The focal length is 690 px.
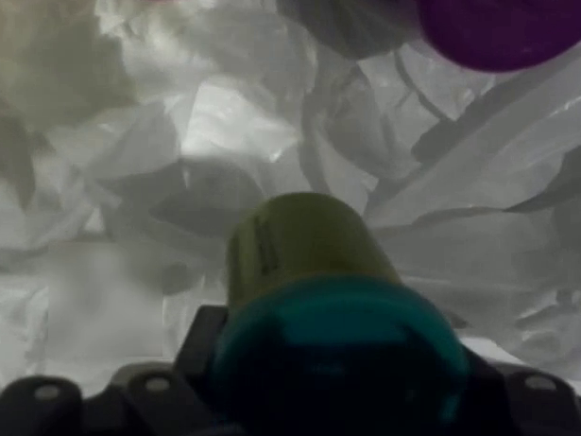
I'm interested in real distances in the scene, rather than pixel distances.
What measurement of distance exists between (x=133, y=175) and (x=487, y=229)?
4.56 inches

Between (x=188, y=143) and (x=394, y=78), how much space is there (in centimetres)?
6.2

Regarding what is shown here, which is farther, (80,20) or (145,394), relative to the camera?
(80,20)

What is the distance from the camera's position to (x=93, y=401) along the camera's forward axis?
4.67 inches

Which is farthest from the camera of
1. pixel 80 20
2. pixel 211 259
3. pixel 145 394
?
pixel 211 259

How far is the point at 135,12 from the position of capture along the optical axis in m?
0.19

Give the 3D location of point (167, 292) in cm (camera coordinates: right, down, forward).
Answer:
(-3.7, 2.2, 20.5)

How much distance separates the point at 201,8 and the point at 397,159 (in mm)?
74

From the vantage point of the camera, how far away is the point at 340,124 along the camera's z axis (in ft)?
0.69

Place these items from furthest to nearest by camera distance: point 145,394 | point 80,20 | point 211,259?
point 211,259 → point 80,20 → point 145,394

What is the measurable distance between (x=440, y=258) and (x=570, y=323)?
51 millimetres

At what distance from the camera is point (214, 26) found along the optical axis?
0.649 feet

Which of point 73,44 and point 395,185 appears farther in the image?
point 395,185

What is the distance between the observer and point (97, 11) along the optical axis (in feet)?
0.61

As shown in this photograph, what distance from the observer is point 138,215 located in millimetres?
205

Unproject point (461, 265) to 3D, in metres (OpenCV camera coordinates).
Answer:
(0.054, 0.016, 0.236)

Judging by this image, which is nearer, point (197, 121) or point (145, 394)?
point (145, 394)

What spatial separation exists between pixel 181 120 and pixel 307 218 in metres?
0.06

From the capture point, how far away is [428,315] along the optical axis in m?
0.13

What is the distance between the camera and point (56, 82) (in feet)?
0.62

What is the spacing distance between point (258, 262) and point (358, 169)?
8.0 centimetres

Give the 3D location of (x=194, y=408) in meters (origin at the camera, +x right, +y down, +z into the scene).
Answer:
(-0.016, 0.032, 0.113)

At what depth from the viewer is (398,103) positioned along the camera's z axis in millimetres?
211
